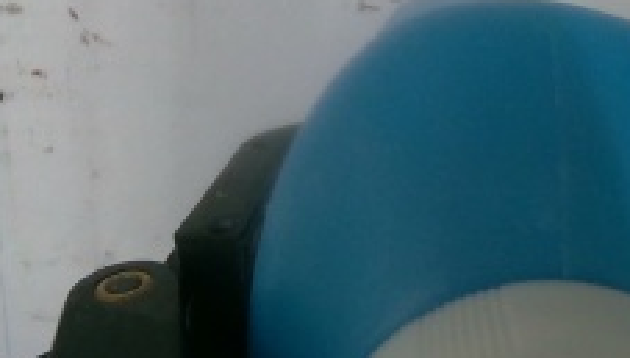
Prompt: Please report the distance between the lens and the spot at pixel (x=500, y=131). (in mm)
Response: 70

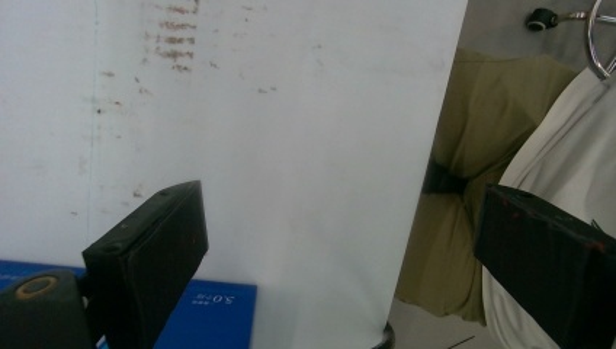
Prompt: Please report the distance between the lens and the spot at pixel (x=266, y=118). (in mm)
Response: 275

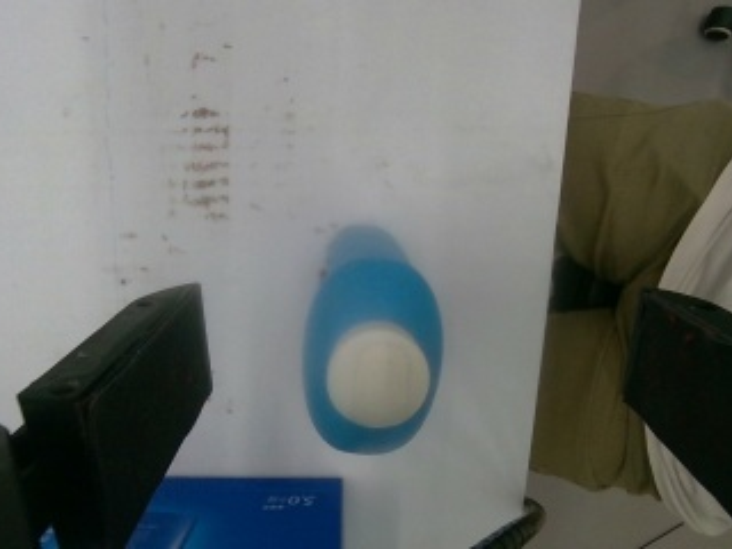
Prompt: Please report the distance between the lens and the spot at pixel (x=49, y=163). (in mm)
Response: 318

